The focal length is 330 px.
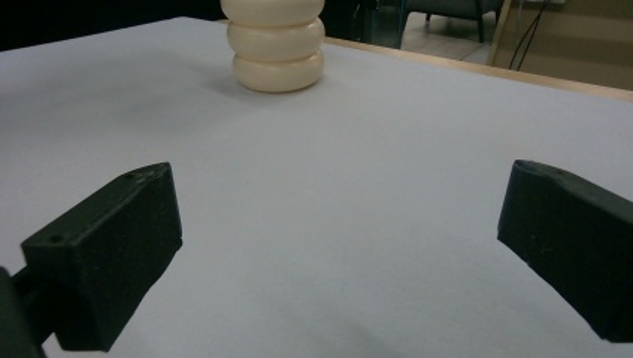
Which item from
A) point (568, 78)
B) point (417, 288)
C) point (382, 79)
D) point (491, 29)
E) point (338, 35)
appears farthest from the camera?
point (491, 29)

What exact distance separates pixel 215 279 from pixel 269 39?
234 millimetres

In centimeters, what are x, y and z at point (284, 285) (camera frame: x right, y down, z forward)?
(-1.5, 5.3, 15.9)

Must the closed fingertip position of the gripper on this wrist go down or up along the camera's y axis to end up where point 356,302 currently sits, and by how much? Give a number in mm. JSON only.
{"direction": "down", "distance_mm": 51}

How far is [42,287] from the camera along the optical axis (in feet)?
0.18

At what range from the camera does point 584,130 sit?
0.888ft

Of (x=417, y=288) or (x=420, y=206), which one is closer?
(x=417, y=288)

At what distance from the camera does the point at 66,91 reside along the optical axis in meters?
0.36

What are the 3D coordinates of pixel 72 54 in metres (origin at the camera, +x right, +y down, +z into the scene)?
(-0.357, -0.182, 0.472)

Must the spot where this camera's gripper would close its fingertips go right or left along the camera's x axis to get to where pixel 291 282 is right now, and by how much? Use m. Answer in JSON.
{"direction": "left", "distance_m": 0.021}

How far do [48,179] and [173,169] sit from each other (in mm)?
88

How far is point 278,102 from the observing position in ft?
1.08

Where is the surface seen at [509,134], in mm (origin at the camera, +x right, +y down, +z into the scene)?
(161, -36, 268)

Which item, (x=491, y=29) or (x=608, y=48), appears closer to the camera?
(x=608, y=48)

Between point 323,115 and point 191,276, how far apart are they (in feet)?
0.62

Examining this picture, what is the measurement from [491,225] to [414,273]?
6.1 cm

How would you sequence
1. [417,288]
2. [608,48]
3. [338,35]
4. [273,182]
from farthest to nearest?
[338,35], [608,48], [273,182], [417,288]

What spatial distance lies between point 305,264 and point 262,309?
0.03 metres

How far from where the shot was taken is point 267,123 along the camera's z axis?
29.3 cm

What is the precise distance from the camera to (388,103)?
1.058ft

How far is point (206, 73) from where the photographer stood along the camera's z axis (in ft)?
1.31

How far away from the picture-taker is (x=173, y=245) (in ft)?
0.29

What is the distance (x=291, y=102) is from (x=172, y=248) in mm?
261

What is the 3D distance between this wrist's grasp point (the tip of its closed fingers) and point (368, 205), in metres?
0.10

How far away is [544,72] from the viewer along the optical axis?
1.28m

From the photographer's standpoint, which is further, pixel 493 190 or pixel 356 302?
pixel 493 190

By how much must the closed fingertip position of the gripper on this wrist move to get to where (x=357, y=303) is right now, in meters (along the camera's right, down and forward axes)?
(0.010, 0.051, 0.038)
